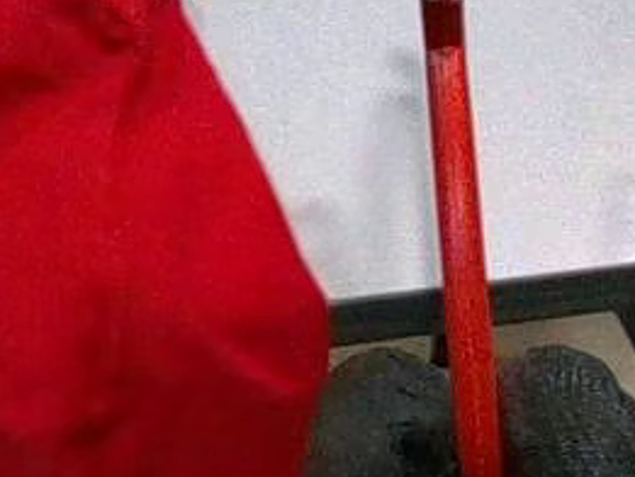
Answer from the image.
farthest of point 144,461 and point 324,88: Point 324,88.
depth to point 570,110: 31.2 cm.
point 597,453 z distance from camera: 6.9 cm.
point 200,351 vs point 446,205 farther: Point 200,351.
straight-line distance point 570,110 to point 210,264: 13.1 cm.
